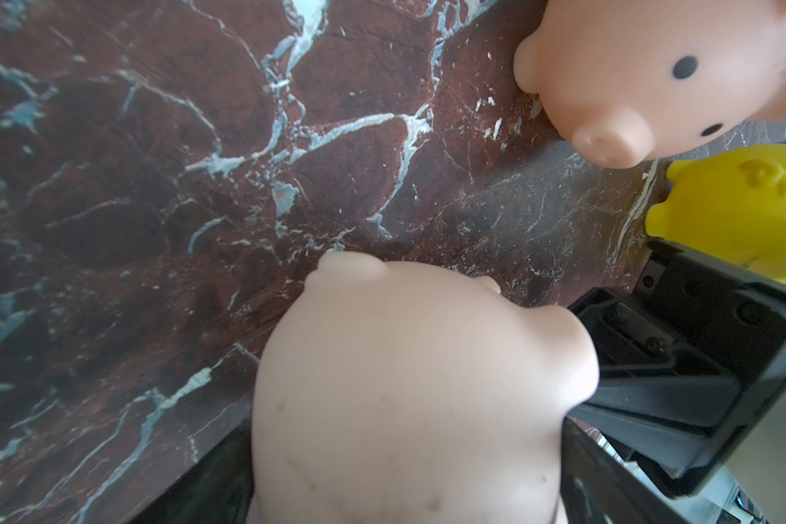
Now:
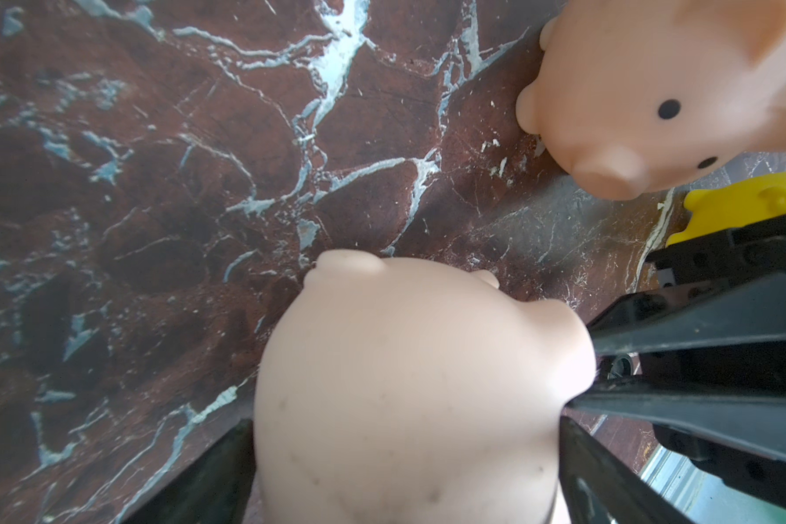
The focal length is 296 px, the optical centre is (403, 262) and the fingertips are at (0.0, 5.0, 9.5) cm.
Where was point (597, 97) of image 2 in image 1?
[609, 50]
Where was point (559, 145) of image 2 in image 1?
[560, 105]
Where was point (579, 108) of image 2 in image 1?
[588, 63]
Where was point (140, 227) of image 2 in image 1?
[77, 188]
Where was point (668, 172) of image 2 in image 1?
[670, 140]
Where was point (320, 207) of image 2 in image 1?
[298, 168]
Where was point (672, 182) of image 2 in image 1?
[673, 150]
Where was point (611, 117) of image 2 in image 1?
[622, 75]
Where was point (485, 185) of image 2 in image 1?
[478, 148]
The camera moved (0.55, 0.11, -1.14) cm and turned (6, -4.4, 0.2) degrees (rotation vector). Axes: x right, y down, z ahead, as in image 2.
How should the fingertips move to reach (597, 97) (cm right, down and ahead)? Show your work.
Match in image 1: (609, 50)
Lens distortion: small
Corrected for the turn = (609, 50) rotated by (-6, 4.4, -0.2) degrees = (628, 83)
Shift in x = 628 - 597 = 31 px
Pixels from centre = 628 - 403 = 225 px
Depth = (focal length * move right - pixels from centre * move ahead) / shift = (296 * 0.55 - 225 * (-1.14)) / 31 = (162.8 - (-256.5)) / 31 = 419.3 / 31 = 13.5 cm
Right of the camera ≈ 8.9 cm
Down from the camera ≈ -7.1 cm
Offset = (right, down, depth) - fingertips = (8.9, -7.1, 13.5) - (0.0, 5.0, 9.5) = (8.9, -12.1, 4.0) cm
Between the fingers? no
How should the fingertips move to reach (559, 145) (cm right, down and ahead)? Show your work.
Match in image 1: (560, 105)
Lens distortion: small
Corrected for the turn = (560, 105) rotated by (-6, 4.4, -0.2) degrees = (581, 136)
Shift in x = 581 - 559 = 22 px
Pixels from centre = 581 - 403 = 178 px
Depth = (focal length * move right - pixels from centre * move ahead) / shift = (296 * 0.55 - 178 * (-1.14)) / 22 = (162.8 - (-202.92)) / 22 = 365.72 / 22 = 16.6 cm
Right of the camera ≈ 8.8 cm
Down from the camera ≈ -6.2 cm
Offset = (right, down, depth) - fingertips = (8.8, -6.2, 16.6) - (0.0, 5.0, 9.5) = (8.8, -11.2, 7.1) cm
Between the fingers? no
